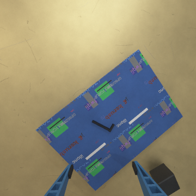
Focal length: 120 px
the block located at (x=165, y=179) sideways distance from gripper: right by 115 millimeters
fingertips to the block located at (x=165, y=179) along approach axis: 62 millimeters
